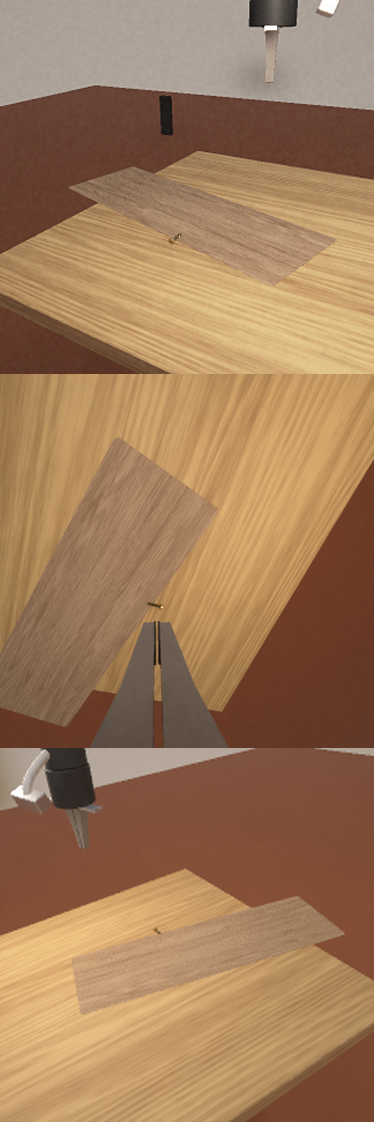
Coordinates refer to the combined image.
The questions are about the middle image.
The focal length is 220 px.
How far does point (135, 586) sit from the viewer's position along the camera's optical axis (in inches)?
16.11

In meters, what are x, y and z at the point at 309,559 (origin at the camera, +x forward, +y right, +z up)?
(0.464, 0.235, 0.004)

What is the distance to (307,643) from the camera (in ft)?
5.094

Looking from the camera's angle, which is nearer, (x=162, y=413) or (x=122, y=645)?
(x=162, y=413)

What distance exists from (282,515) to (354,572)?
1282mm

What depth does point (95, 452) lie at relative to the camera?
1.056ft

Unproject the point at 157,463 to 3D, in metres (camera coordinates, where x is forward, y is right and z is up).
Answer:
(0.346, -0.047, 0.153)

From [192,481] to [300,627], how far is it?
1432 millimetres

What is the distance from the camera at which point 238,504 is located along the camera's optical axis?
0.396 metres

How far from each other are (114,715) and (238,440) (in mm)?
391

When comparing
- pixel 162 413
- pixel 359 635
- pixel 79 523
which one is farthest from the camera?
pixel 359 635

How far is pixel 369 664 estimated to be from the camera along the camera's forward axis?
1.739 metres

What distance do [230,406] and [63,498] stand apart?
0.289 meters

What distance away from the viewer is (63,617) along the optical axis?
40.1 cm

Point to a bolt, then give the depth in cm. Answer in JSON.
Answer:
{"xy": [159, 606], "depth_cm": 42.5}

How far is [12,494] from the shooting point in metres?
0.315

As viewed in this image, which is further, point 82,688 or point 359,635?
point 359,635

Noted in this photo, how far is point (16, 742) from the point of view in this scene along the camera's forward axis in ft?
4.532
